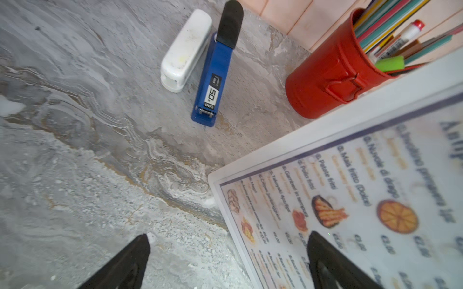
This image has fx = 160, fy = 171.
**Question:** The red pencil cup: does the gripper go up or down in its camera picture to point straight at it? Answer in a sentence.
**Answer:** To point right at the red pencil cup, the image-frame shift for the gripper is up.

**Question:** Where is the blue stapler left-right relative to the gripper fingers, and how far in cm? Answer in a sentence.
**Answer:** The left-right offset of the blue stapler with respect to the end effector is 0.4 cm to the left.

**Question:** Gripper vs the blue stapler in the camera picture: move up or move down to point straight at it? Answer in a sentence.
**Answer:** To line up on the blue stapler, the camera view shows the gripper should go up.

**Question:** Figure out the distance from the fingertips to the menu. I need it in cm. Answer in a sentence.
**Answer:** The distance separating the menu from the fingertips is 9.2 cm.

